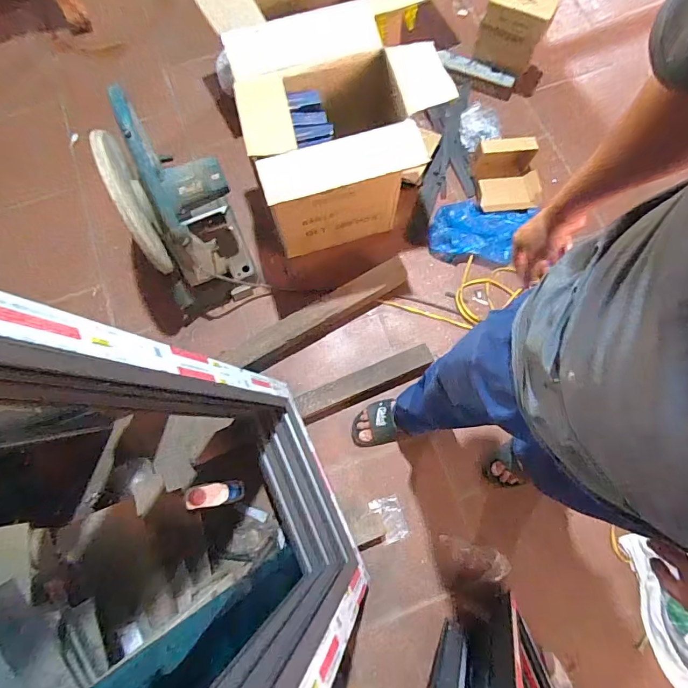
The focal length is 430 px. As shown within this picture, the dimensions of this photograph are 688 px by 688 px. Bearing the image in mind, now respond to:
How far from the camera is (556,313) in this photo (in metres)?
0.46

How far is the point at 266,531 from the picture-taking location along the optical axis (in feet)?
3.89

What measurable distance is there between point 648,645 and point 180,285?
1570 mm

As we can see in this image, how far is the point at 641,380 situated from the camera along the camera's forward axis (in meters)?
0.28

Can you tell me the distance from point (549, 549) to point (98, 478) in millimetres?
1262

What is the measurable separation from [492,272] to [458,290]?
0.419ft

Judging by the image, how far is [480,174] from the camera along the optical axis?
1.49 metres

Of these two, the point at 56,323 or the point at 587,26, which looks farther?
the point at 587,26

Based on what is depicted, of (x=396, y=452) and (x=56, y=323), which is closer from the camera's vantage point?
(x=56, y=323)

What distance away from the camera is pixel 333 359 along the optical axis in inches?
52.81

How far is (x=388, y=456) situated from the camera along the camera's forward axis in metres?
1.24

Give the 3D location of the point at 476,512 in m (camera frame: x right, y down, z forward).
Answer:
(0.364, 0.463, 1.184)

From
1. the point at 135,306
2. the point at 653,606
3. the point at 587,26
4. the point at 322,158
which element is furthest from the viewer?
the point at 587,26

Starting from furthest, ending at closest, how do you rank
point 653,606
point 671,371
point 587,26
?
1. point 587,26
2. point 653,606
3. point 671,371

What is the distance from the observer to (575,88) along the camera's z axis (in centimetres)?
160.8

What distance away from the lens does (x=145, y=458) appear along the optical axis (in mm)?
1211

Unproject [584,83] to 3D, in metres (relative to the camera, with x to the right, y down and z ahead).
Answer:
(0.899, -0.975, 1.615)

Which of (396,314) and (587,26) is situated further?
(587,26)

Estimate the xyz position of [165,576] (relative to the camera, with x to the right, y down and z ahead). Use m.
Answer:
(-0.403, 0.525, 0.976)

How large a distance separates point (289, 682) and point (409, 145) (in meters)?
1.01

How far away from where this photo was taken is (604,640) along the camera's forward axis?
1.11 meters

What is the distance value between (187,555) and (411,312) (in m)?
0.91

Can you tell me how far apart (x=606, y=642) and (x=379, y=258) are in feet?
4.08
